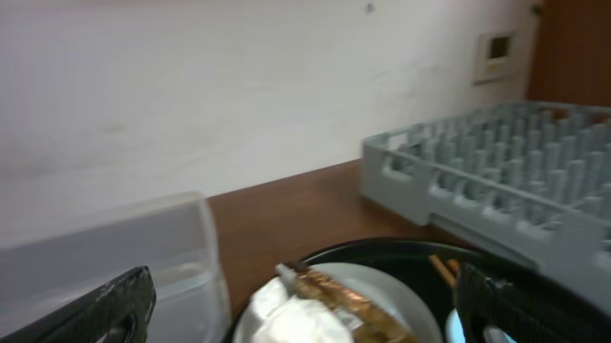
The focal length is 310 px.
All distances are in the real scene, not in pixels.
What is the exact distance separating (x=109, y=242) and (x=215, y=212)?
0.20m

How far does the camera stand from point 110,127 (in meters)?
0.52

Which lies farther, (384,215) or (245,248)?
(384,215)

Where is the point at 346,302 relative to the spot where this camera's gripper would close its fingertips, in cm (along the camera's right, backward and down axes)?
(4.1, -21.9, 9.9)

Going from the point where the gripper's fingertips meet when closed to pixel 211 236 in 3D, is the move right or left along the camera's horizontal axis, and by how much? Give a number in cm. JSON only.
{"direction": "left", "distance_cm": 9.4}

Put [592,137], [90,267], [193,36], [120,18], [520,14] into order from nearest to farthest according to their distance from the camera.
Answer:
1. [90,267]
2. [120,18]
3. [193,36]
4. [592,137]
5. [520,14]

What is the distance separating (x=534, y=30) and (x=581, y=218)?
0.85 metres

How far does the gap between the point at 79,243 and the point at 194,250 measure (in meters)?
0.14

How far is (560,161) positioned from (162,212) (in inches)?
27.30

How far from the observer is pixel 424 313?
0.30m

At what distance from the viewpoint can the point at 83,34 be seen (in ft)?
1.55

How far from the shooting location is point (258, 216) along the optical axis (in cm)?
54.6

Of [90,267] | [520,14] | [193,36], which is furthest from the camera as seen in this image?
[520,14]

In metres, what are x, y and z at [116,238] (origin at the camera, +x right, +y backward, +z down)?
(-0.240, -0.390, 0.084)

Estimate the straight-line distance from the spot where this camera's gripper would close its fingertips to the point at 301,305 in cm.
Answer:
21.8

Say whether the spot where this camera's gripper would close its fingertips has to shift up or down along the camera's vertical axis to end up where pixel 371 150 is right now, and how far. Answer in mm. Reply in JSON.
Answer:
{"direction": "up", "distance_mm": 72}

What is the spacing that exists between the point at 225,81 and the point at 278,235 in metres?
0.30

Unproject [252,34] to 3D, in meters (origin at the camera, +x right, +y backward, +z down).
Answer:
(-0.100, -0.573, -0.256)

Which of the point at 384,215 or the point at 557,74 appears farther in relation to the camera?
the point at 557,74

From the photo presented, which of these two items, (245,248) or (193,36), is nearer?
(245,248)

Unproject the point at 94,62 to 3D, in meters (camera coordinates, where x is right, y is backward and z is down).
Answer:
(-0.337, -0.487, -0.175)

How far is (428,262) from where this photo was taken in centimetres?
39.3

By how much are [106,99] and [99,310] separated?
0.54 meters

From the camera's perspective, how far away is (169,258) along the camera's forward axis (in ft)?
1.37

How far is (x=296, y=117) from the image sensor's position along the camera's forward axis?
66.2 centimetres

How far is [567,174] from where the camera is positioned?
1.709 feet

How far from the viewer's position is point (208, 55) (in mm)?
554
